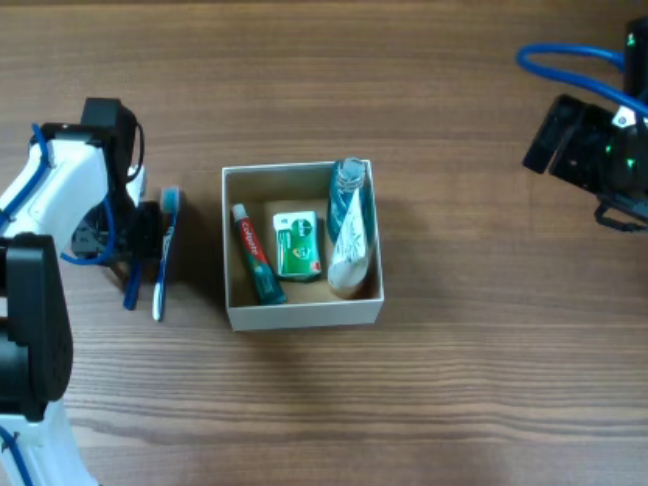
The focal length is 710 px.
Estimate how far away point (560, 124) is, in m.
0.613
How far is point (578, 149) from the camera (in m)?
0.595
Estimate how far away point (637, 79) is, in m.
0.495
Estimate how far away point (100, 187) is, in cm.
65.9
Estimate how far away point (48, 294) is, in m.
0.496
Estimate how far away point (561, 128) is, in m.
0.613
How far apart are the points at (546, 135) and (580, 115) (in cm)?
3.3
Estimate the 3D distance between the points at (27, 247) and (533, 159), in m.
0.428
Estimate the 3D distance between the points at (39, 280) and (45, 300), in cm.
1.5
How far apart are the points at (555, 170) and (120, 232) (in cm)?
46.4
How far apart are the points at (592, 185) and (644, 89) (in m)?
0.119
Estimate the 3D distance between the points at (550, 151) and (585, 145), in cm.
3.3
